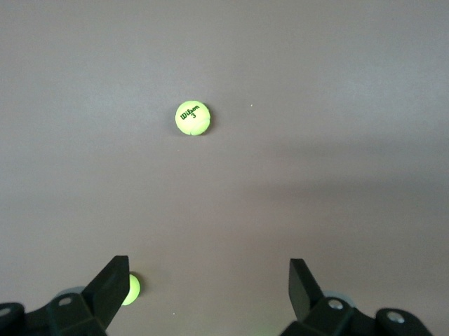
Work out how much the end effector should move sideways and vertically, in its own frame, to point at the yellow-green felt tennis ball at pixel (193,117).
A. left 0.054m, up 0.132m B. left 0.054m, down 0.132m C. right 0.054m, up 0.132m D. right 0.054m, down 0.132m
A
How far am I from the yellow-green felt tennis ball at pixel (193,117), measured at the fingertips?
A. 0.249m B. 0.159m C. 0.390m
C
